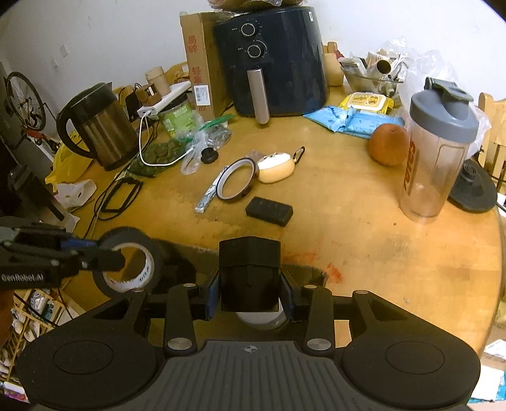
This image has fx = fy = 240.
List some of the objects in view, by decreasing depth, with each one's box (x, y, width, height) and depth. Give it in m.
green plastic container: [158, 94, 39, 43]; 0.572 m
brown cardboard box: [180, 12, 51, 109]; 0.567 m
stainless steel kettle: [56, 83, 82, 88]; 0.527 m
black air fryer: [214, 7, 114, 117]; 0.444 m
tape roll: [216, 157, 43, 45]; 0.438 m
blue wipes packet: [304, 106, 100, 33]; 0.424 m
orange fruit: [368, 124, 42, 42]; 0.340 m

